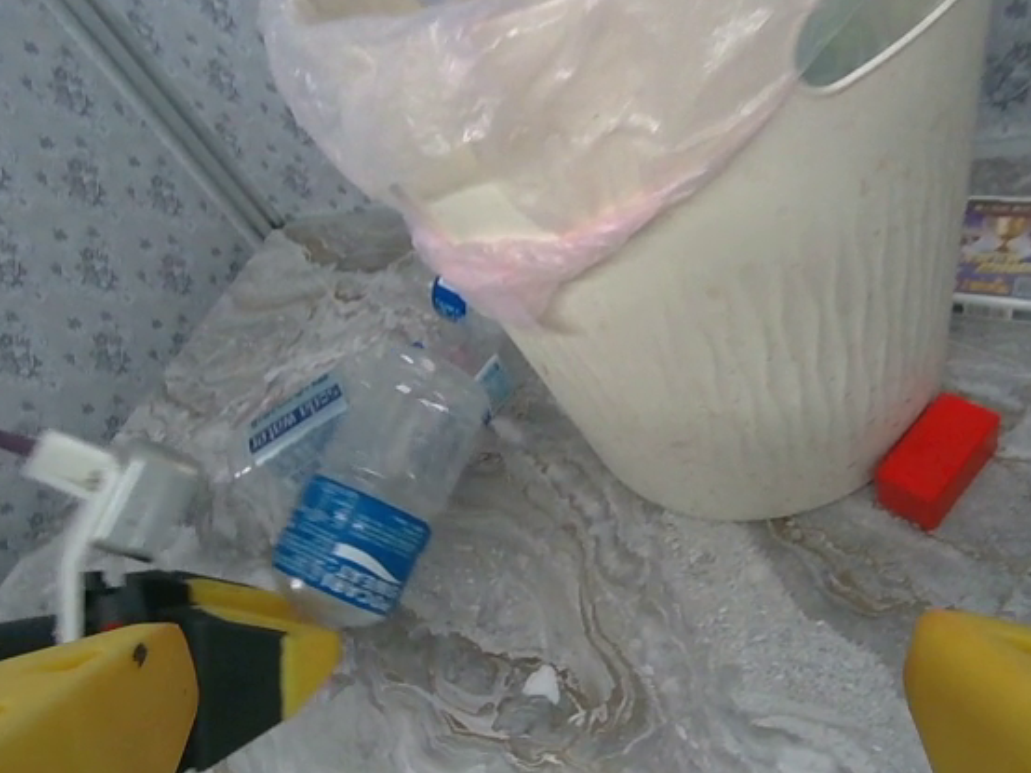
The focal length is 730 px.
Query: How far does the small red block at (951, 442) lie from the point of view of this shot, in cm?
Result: about 34.9 centimetres
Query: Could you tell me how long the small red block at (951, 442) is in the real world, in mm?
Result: about 66 millimetres
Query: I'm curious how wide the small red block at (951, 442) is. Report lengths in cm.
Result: about 3.7 centimetres
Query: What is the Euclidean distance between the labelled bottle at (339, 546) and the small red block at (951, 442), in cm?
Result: about 29.2 centimetres
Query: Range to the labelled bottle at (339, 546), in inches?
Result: about 12.6 inches
